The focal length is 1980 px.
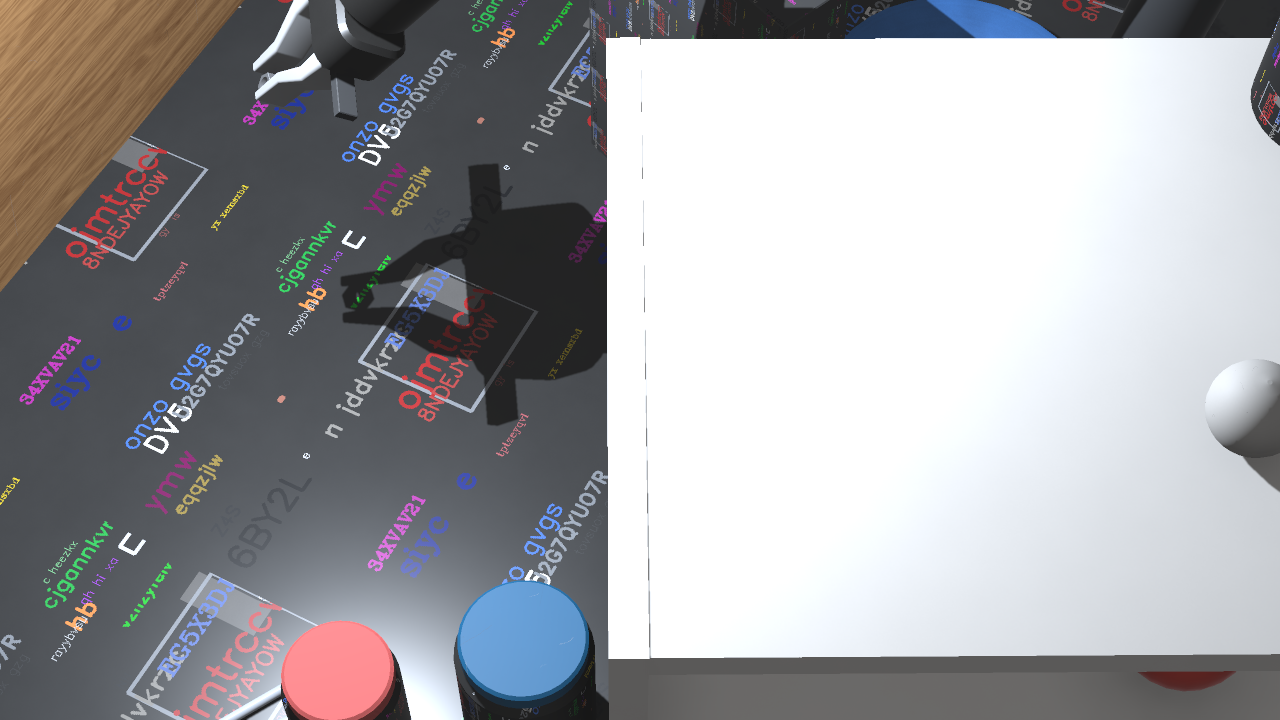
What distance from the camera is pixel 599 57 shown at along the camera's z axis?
55.75 inches

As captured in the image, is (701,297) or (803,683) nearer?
(701,297)

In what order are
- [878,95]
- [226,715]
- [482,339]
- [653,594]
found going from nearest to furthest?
[653,594]
[878,95]
[226,715]
[482,339]

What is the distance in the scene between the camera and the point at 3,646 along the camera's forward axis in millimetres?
1281

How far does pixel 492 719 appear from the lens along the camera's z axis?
45.81 inches

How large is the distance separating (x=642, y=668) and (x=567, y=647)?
397mm

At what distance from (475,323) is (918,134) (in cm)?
58.2

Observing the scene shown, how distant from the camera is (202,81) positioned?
154.2 cm

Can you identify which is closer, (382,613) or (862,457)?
(862,457)

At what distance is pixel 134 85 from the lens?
1488 millimetres

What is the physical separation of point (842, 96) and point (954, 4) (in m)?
0.694

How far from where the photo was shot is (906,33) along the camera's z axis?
1.559m

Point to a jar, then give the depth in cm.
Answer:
[525,656], 115.2 cm

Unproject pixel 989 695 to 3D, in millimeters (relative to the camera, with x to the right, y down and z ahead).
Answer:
(162, 156, 917)

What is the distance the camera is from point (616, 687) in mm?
779

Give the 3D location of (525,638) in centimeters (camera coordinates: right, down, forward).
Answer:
(-6.7, 16.3, 115.8)

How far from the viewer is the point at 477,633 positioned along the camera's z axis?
1.159 meters

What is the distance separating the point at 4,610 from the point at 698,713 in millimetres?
586
